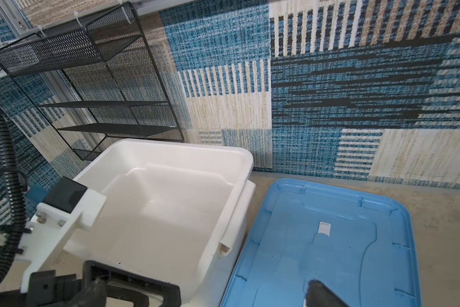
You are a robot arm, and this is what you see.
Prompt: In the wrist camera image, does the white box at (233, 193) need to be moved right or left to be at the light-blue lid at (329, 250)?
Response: right

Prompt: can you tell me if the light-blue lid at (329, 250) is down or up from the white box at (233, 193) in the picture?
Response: down

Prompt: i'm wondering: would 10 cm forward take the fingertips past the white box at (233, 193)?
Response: no

